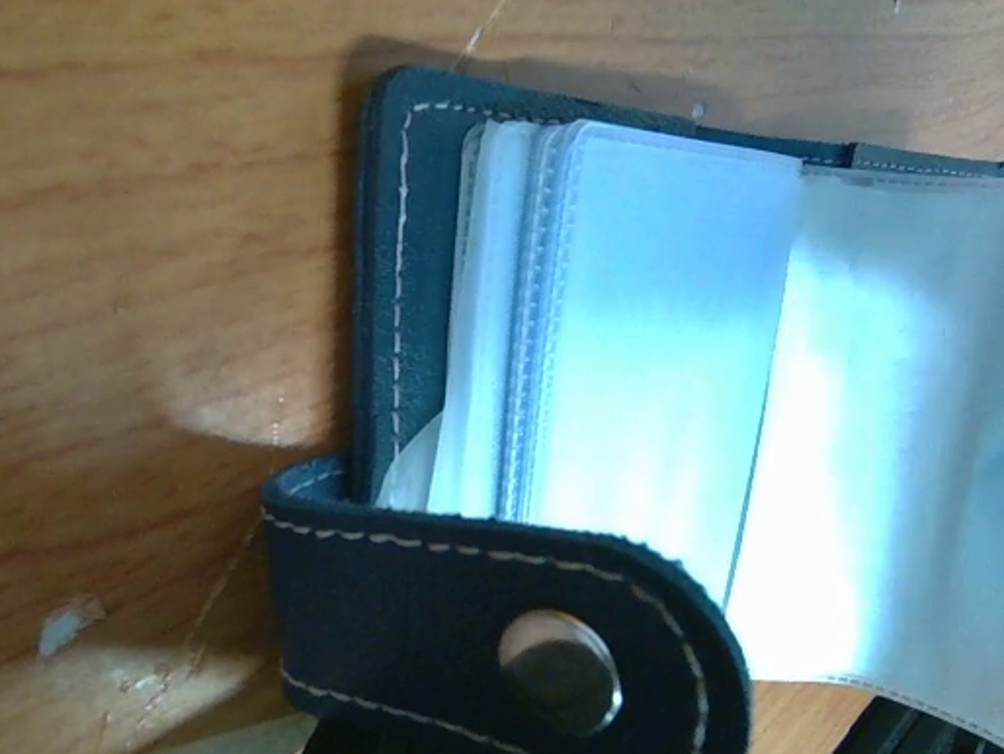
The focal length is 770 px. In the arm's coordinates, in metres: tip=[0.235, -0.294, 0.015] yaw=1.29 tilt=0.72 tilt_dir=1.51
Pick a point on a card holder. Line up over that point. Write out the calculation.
Card holder: pixel (395, 602)
Where the gripper would land: (372, 671)
Gap right in the picture ≈ -0.016 m, after correcting for the viewing angle (in raw pixels, the point is right of the landing spot)
Gap up in the picture ≈ 0.026 m
Picture right, in the arm's axes = (cos(yaw), sin(yaw)) = (cos(1.29), sin(1.29)) = (0.277, 0.961)
Picture up, in the arm's axes = (-sin(yaw), cos(yaw)) = (-0.961, 0.277)
Move = gap right × picture right + gap up × picture up = -0.016 × (0.277, 0.961) + 0.026 × (-0.961, 0.277) = (-0.029, -0.008) m
Target = tip + move = (0.235, -0.294) + (-0.029, -0.008) = (0.206, -0.302) m
Length of the move = √((-0.029)² + (-0.008)²) = 0.030 m
Lined up already (within 0.02 m)? 0.030 ≥ 0.02, so no
